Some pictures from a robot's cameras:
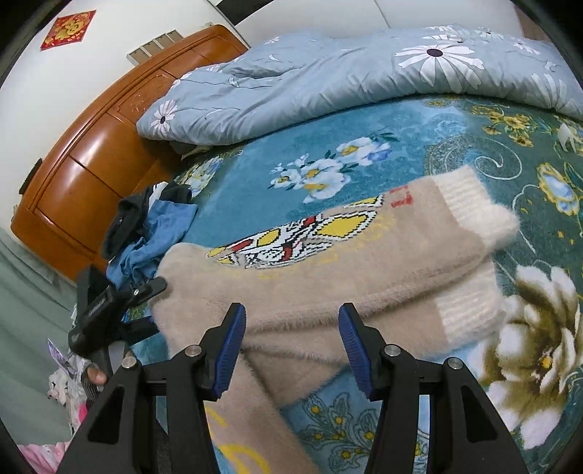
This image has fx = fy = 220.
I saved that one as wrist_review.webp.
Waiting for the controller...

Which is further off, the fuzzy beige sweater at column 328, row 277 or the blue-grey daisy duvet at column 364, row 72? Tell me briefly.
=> The blue-grey daisy duvet is further away.
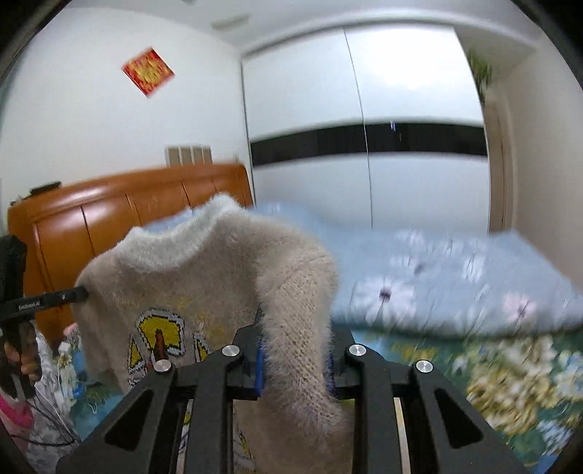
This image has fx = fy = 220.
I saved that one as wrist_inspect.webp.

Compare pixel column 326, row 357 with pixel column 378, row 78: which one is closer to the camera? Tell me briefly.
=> Pixel column 326, row 357 is nearer.
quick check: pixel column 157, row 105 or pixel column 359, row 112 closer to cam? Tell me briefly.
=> Should be pixel column 157, row 105.
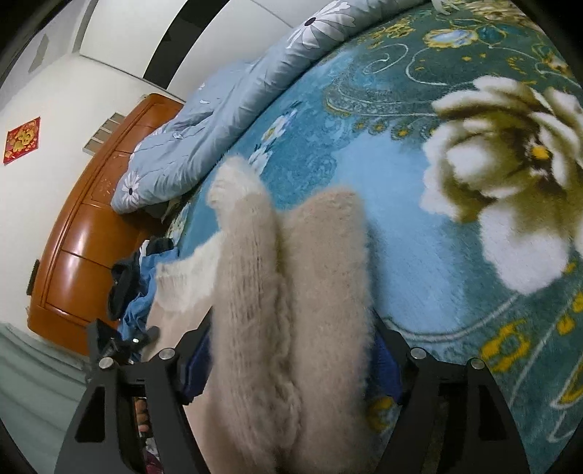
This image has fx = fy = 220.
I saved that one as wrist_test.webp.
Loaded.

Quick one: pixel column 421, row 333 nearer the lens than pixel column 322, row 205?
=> Yes.
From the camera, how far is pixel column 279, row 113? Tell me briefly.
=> Around 37.4 centimeters.
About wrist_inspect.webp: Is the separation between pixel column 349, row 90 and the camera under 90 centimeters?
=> No.
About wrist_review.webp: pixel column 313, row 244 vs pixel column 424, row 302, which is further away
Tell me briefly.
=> It would be pixel column 313, row 244.
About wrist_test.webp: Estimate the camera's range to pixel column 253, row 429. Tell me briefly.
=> I'd estimate 6.3 centimeters.
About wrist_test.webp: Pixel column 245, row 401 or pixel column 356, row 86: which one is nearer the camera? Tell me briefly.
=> The closer one is pixel column 245, row 401.
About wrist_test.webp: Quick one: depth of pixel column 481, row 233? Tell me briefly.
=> Estimated at 7.8 centimeters.
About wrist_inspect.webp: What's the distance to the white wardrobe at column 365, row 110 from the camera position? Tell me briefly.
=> 142.4 centimeters from the camera.
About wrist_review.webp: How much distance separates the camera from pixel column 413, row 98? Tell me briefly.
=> Pixel column 413, row 98 sits about 32.0 centimeters away.
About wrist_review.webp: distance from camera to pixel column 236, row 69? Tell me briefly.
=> Somewhere near 68.2 centimeters.
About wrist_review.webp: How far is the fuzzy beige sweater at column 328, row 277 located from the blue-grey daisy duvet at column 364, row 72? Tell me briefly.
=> The distance is about 46.0 centimeters.
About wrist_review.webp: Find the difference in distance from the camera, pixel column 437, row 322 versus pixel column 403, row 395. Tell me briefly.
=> Approximately 8.3 centimeters.
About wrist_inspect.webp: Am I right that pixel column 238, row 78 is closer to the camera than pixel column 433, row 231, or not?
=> No.
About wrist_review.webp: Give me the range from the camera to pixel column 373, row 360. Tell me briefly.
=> It's about 7.3 centimeters away.
